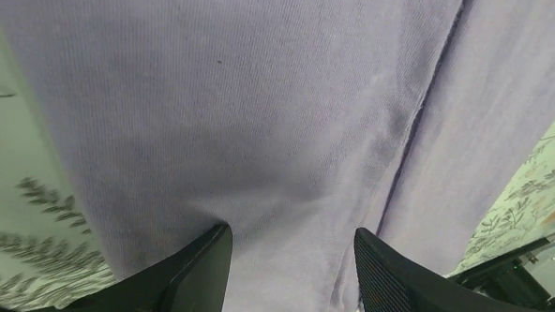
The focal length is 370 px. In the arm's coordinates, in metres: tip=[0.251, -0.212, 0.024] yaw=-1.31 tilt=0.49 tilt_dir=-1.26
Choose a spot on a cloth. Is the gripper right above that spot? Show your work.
Cloth: at (296, 102)
Going straight down, the gripper lands at: (276, 211)
Offset right in the image ≈ 0.009 m
Offset up in the image ≈ 0.052 m
Image right, in the arm's axes = (cos(yaw), sin(yaw)) = (cos(-1.31), sin(-1.31)) = (0.258, -0.966)
Image up, in the arm's axes = (-sin(yaw), cos(yaw)) = (0.966, 0.258)
Move = offset right × image right + offset up × image up = 0.009 × (0.258, -0.966) + 0.052 × (0.966, 0.258) = (0.053, 0.005) m
Target = tip + move = (0.251, -0.212) + (0.053, 0.005) = (0.304, -0.207) m
Length of the move = √(0.053² + 0.005²) = 0.053 m
Lined up (within 0.02 m)? 0.053 ≥ 0.02, so no
